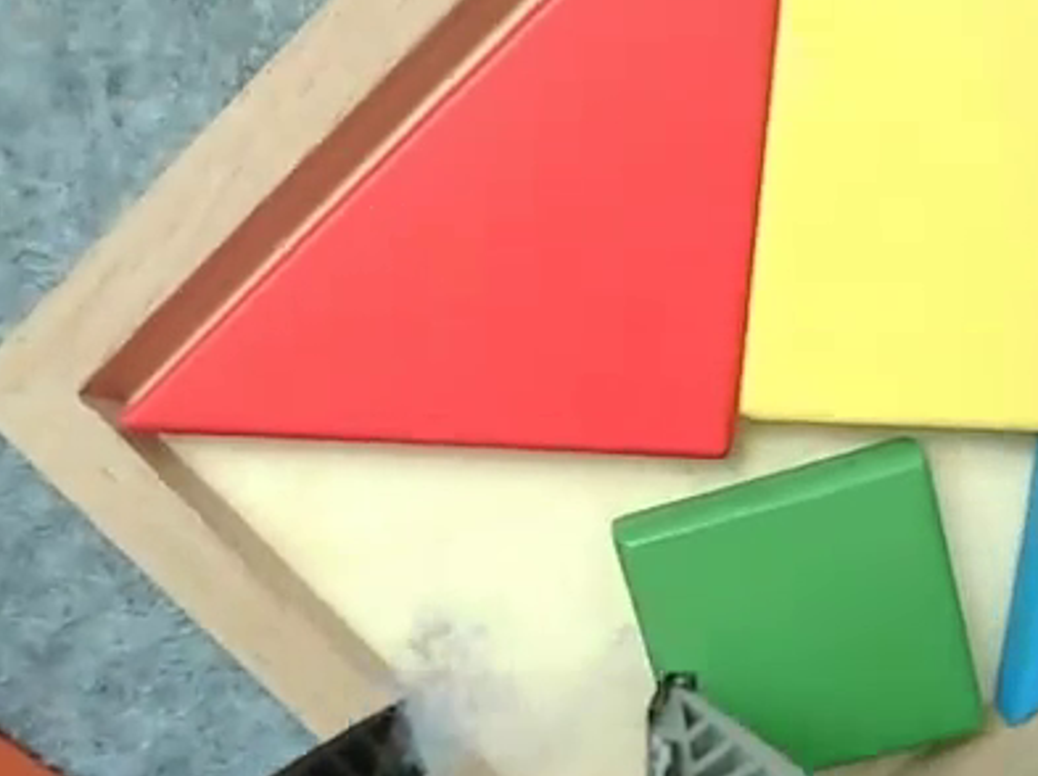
Q1. Reading the image from its top edge downward, does the yellow triangle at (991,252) come after the green square? Return JSON.
A1. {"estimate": "no"}

Q2. For the longest reach from an image edge to the green square, should the arm enter from the left or right edge? Return JSON.
A2. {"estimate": "left"}

Q3. After a quarter turn to the right, which edge would the green square be closer to, the top or bottom? Return JSON.
A3. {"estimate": "bottom"}

Q4. If the yellow triangle were slid sideways to the nearer side edge of the photo, which edge would it reach, left or right? Return JSON.
A4. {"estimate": "right"}

